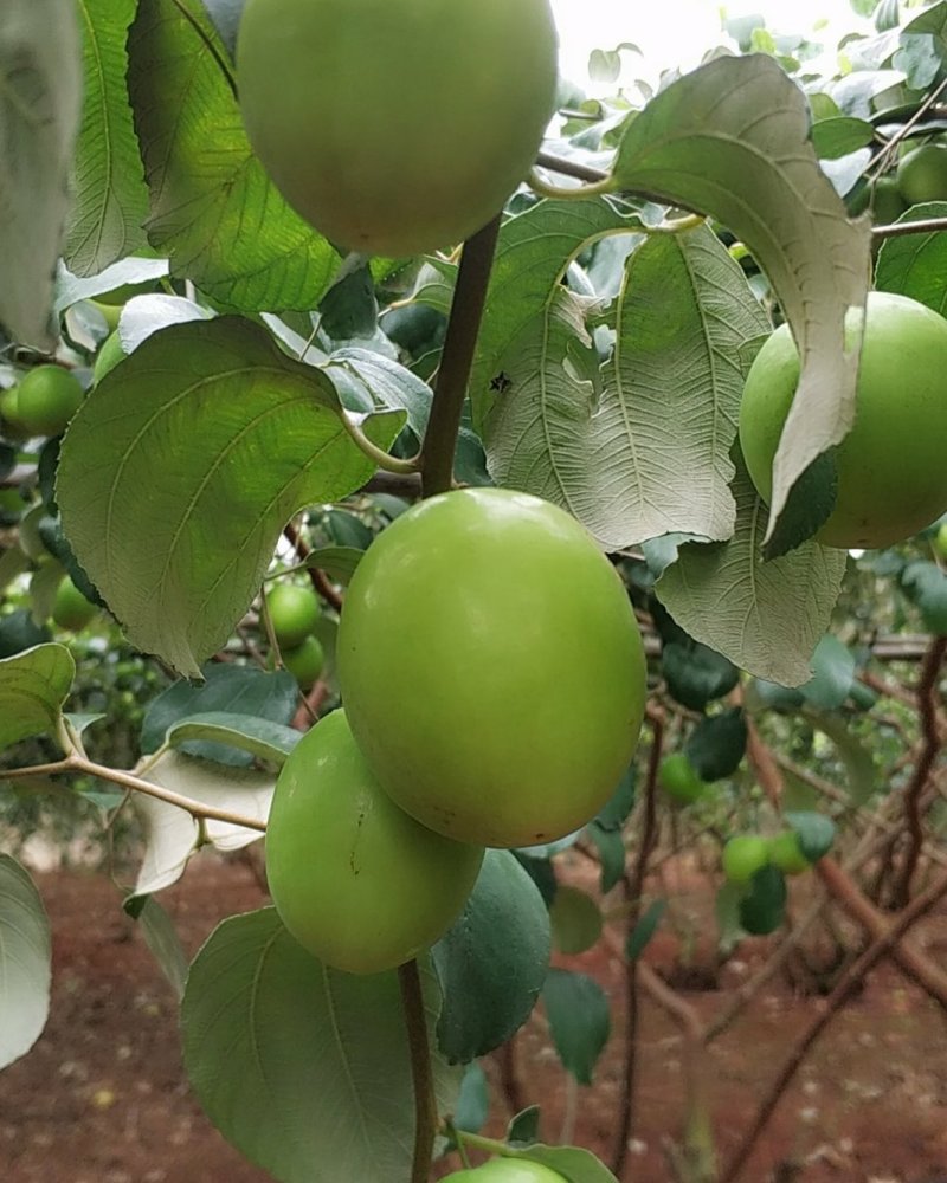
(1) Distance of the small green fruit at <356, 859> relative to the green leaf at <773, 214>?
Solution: About 12.4 centimeters.
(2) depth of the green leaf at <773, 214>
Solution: About 23.9 centimeters.
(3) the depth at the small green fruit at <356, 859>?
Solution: About 28.7 centimeters.
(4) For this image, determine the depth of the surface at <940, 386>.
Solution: About 28.9 centimeters.
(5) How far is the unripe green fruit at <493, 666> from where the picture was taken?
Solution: About 24.6 centimeters.
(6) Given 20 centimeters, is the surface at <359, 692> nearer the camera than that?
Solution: No.
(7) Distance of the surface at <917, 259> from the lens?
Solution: About 34.3 centimeters.
